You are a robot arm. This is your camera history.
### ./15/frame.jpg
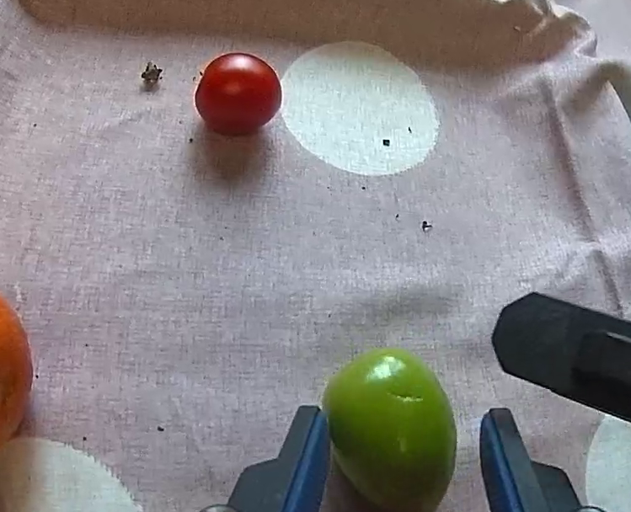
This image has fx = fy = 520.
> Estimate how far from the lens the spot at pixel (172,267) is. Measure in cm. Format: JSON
{"estimate_cm": 15.0}
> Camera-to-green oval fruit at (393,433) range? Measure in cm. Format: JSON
{"estimate_cm": 11.3}
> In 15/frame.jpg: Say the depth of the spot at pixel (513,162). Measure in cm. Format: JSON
{"estimate_cm": 20.3}
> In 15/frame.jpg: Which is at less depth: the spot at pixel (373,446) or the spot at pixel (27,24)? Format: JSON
{"estimate": "spot at pixel (373,446)"}
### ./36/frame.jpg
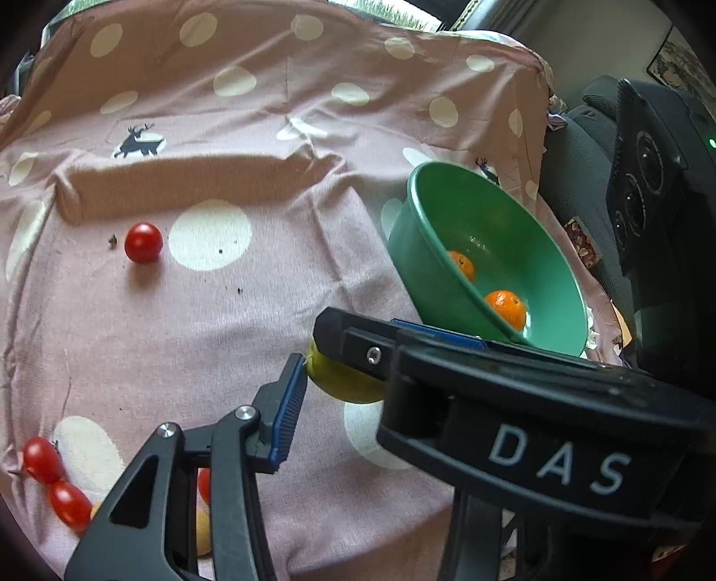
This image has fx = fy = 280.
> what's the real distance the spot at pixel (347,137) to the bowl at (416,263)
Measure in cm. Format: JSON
{"estimate_cm": 25.6}
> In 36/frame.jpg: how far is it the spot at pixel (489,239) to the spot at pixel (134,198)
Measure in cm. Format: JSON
{"estimate_cm": 35.1}
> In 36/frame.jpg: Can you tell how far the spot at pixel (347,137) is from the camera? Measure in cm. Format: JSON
{"estimate_cm": 32.8}
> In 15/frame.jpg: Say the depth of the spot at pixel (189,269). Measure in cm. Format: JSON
{"estimate_cm": 15.2}
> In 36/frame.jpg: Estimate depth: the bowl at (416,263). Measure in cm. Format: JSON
{"estimate_cm": 16.5}
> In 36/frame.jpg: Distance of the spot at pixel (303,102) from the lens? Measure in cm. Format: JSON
{"estimate_cm": 33.3}
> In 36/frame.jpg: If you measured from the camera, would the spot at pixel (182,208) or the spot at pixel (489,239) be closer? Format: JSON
{"estimate": "spot at pixel (182,208)"}
